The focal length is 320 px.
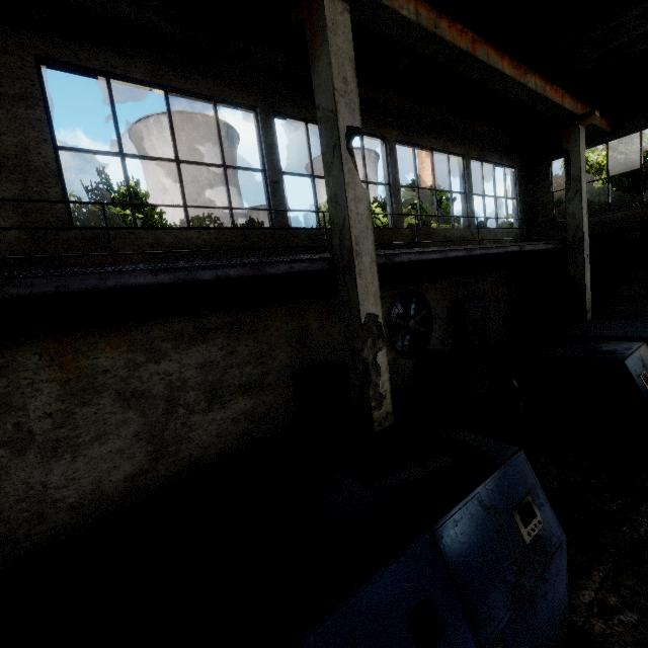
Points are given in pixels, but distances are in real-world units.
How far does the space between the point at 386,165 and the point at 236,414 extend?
8.04 m

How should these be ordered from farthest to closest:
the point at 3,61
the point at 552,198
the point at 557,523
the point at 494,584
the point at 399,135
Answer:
the point at 552,198 → the point at 399,135 → the point at 3,61 → the point at 557,523 → the point at 494,584

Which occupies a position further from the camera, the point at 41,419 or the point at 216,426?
the point at 216,426

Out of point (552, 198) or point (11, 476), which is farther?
point (552, 198)

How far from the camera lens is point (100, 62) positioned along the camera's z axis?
5.45 metres

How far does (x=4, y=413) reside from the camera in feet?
15.8

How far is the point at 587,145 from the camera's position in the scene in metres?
12.7

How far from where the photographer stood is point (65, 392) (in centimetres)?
524

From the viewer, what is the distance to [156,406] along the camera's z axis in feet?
19.7

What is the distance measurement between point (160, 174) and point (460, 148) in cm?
7626

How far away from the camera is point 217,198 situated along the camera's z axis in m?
72.8

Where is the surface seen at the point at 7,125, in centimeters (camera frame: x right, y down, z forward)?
(-469, -295, 480)

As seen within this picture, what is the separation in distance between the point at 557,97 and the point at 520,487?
1110cm

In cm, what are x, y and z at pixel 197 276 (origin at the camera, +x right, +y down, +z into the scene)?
(-160, -60, 412)

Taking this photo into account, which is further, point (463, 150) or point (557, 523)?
point (463, 150)

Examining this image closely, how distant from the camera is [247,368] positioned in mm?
7047

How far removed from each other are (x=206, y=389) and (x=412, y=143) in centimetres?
938

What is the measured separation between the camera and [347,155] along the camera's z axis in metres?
4.73

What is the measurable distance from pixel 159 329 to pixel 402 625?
18.7 ft

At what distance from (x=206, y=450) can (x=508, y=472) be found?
18.3 feet

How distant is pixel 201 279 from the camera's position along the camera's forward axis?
4.15 m

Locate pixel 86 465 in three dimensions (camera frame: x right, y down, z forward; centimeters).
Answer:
(-397, 236, 542)

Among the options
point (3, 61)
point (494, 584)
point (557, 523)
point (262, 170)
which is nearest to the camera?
point (494, 584)
